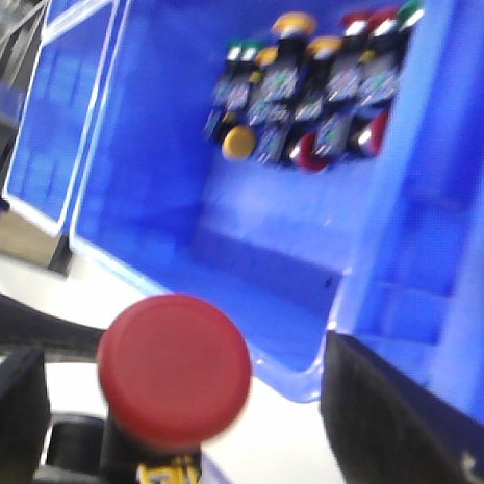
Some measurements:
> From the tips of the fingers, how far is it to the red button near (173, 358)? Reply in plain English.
The Euclidean distance from the gripper fingertips to the red button near (173, 358) is 0.4 in.
